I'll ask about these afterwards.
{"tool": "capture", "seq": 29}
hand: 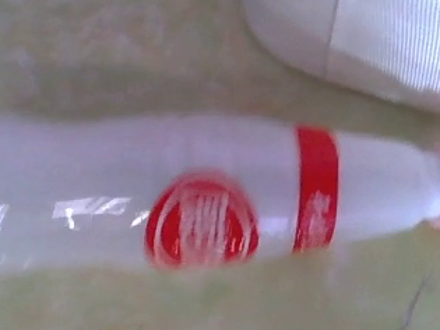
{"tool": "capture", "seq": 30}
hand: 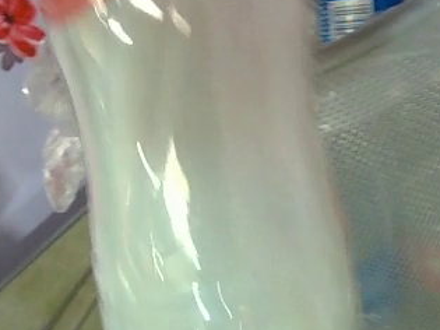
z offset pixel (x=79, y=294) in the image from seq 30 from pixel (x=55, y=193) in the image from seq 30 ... 27.2 cm.
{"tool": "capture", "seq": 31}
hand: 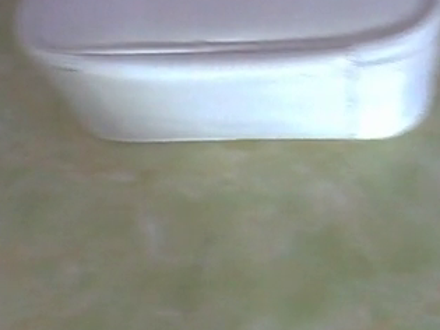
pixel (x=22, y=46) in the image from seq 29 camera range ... 25.4 cm.
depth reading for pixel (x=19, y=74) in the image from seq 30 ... 68.9 cm.
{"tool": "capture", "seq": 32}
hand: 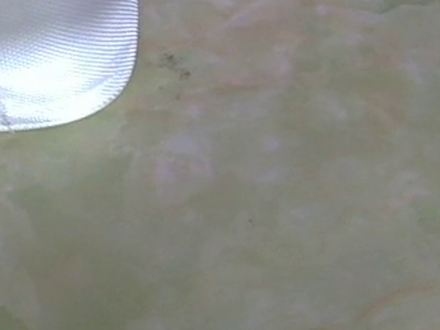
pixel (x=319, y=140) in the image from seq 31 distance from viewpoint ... 35.8 cm.
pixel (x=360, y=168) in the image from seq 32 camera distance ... 20.9 cm.
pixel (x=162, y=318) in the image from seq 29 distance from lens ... 21.4 cm.
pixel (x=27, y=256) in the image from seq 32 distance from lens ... 18.4 cm.
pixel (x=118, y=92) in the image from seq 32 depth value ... 22.6 cm.
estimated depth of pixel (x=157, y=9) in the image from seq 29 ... 25.3 cm.
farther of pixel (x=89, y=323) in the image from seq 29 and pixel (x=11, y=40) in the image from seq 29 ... Pixel (x=11, y=40) in the image from seq 29.
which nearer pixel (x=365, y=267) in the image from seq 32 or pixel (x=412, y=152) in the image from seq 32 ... Pixel (x=365, y=267) in the image from seq 32.
